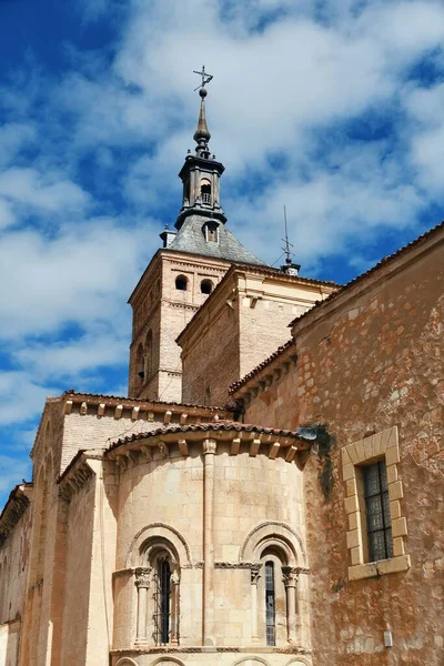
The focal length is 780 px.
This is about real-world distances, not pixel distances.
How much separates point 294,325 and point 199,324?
37.4ft

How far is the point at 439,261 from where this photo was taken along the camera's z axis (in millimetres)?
12820

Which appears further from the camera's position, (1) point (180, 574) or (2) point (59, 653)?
(2) point (59, 653)

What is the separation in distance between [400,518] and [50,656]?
10.0 metres

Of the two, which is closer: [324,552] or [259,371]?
[324,552]

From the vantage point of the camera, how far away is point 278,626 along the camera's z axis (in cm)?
1427

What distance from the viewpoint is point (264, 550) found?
14633 millimetres

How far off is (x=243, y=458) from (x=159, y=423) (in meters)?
6.08

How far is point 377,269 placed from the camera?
14156 mm

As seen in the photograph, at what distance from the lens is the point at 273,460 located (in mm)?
15227

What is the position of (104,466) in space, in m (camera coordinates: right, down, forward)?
(-2.47, 2.82, 16.50)

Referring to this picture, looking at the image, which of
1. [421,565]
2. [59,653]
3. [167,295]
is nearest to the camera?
[421,565]

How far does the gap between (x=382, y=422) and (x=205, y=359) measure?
13.9 meters

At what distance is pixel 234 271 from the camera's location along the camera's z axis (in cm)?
2434

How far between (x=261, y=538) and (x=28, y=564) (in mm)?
11865

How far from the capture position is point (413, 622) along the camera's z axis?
39.1ft

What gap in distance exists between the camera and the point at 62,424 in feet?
66.8

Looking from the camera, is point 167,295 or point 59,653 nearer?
point 59,653

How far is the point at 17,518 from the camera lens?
29.4 m

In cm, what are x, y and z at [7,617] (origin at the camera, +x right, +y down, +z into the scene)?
(-806, 1068, 2933)

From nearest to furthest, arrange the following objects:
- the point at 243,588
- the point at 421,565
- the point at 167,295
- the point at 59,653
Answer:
the point at 421,565, the point at 243,588, the point at 59,653, the point at 167,295

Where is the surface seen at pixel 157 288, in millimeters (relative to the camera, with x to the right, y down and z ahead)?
(-3883, -2688, 46750)

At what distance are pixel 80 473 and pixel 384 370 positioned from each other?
779 centimetres
